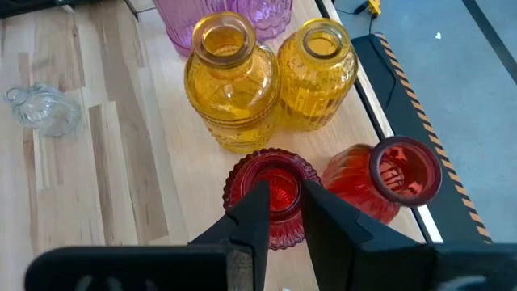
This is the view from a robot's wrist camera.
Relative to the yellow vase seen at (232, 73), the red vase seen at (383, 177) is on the right in the image.
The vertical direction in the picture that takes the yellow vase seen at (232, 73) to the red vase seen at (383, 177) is down.
